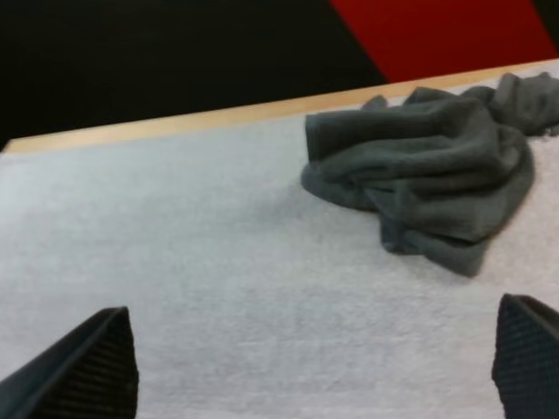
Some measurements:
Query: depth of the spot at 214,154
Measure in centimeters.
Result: about 77 centimeters
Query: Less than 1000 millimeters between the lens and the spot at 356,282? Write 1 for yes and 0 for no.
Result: 1
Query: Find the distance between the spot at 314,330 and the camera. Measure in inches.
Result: about 21 inches
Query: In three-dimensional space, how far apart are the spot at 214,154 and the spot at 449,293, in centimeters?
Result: about 39 centimeters
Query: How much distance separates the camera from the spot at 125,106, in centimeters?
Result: about 128 centimeters
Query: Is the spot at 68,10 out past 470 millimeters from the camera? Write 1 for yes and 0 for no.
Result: 1
